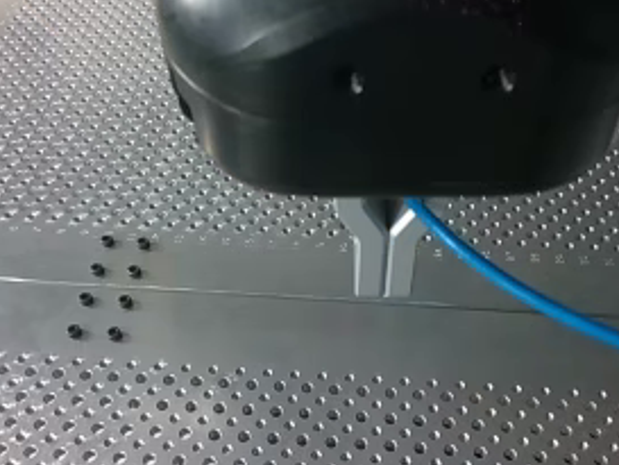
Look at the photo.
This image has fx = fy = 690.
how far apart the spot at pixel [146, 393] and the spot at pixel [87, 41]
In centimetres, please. Roughly 45.3 centimetres.
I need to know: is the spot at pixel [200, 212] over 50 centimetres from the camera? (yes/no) Yes.
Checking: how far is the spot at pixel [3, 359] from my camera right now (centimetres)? Around 50.9 centimetres.
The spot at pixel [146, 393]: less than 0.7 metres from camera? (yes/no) Yes.
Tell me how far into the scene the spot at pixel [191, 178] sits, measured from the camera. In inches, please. It's about 25.0 inches away.
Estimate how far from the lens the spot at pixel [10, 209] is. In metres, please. The spot at pixel [10, 209] sits about 0.610 metres away.
